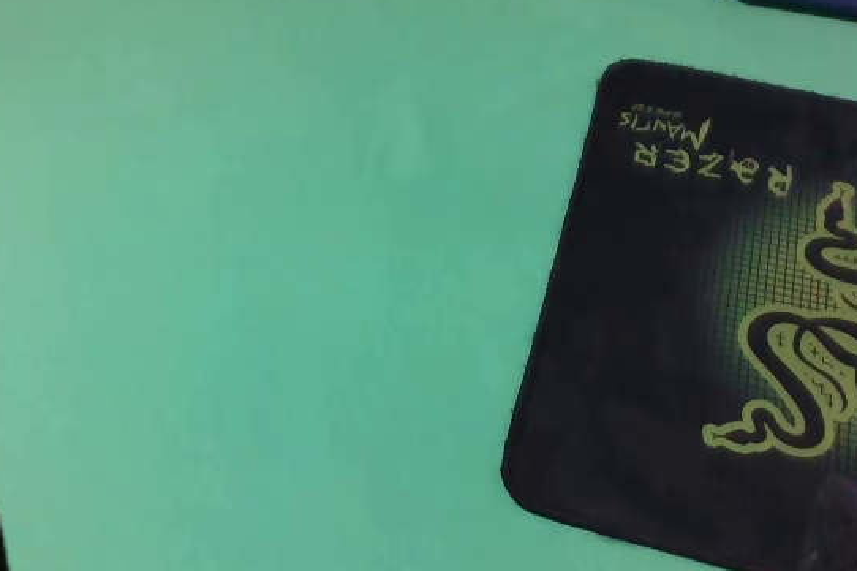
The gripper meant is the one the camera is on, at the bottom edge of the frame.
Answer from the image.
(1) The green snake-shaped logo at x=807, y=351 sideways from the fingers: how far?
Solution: right by 17.8 centimeters
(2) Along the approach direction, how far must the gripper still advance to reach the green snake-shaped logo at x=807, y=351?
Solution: 25.6 centimeters
